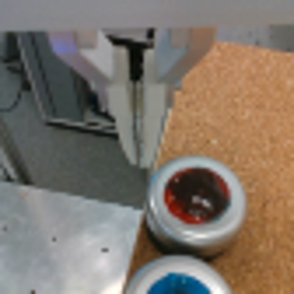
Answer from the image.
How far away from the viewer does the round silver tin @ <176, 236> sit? The image puts the round silver tin @ <176, 236> at a depth of 9.1 inches.
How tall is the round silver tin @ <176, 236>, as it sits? The round silver tin @ <176, 236> rises 1.5 inches from the table.
